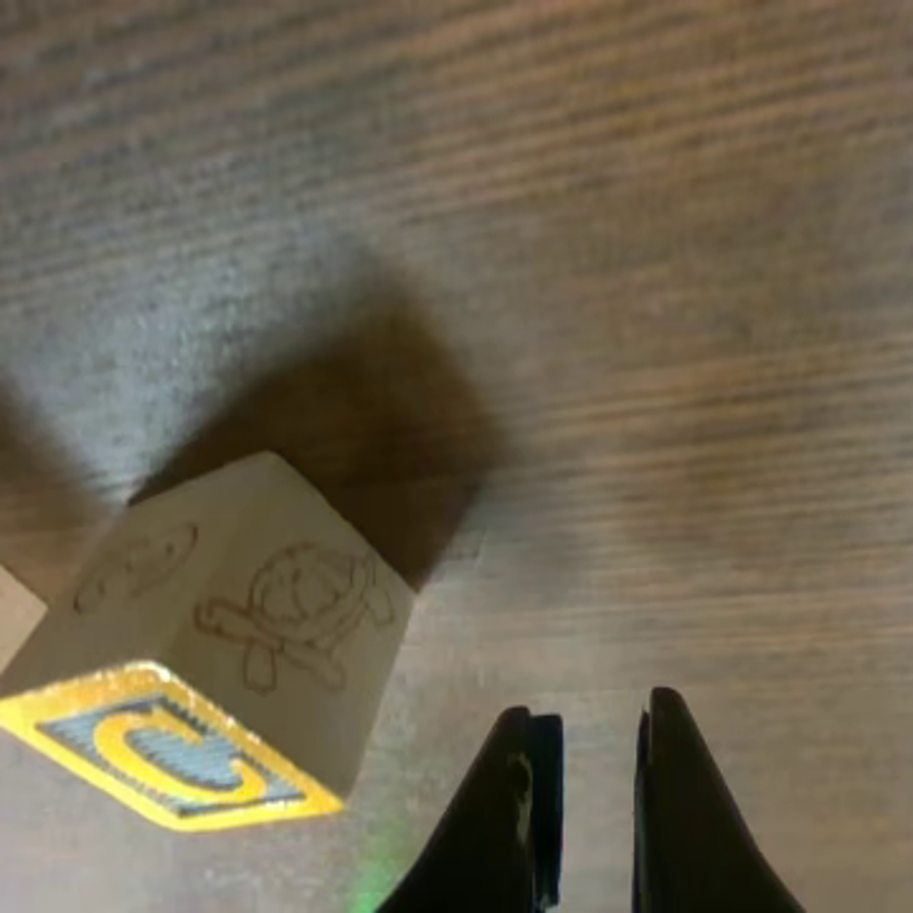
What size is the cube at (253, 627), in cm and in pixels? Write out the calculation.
True span ≈ 4.1 cm
Opposite edges: (128, 802), (336, 514)
Span in pixels = √((336 − 128)² + (802 − 514)²) = 355 px
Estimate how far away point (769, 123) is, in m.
0.065
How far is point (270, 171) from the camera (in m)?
0.073
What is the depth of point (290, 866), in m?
0.187
